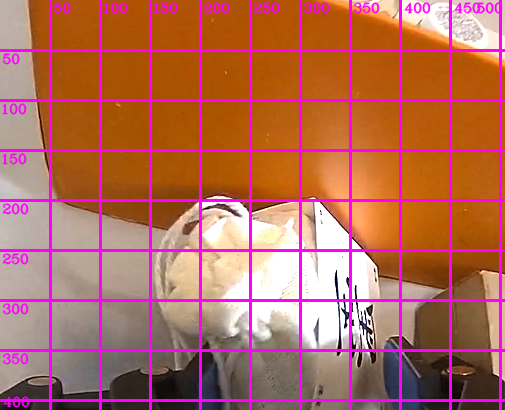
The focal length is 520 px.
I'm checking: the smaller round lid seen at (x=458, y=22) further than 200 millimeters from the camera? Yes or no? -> Yes
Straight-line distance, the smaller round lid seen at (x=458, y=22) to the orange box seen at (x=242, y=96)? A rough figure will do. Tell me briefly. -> It's about 185 millimeters.
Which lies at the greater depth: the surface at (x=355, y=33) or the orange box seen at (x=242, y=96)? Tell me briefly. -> The orange box seen at (x=242, y=96) is further away.
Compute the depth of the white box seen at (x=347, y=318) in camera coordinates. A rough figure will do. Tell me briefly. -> The depth is 135 millimeters.
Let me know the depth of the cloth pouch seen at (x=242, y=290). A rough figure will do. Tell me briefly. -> The cloth pouch seen at (x=242, y=290) sits about 119 millimeters away.
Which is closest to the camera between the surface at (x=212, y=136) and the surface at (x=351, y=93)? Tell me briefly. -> I'd say the surface at (x=351, y=93).
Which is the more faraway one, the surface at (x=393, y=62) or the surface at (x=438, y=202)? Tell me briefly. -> Probably the surface at (x=438, y=202).
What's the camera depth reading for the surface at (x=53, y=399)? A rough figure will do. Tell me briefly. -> The camera is 88 millimeters from the surface at (x=53, y=399).
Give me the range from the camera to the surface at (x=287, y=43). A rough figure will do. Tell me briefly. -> The surface at (x=287, y=43) sits about 113 millimeters away.
